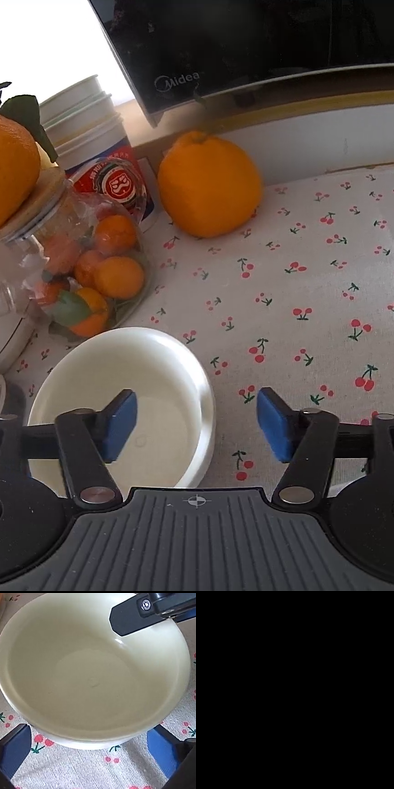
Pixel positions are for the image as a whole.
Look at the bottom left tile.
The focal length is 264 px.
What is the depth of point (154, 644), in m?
0.16
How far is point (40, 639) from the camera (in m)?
0.17
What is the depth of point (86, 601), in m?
0.17
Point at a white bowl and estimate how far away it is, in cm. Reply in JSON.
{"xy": [92, 663], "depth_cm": 18.0}
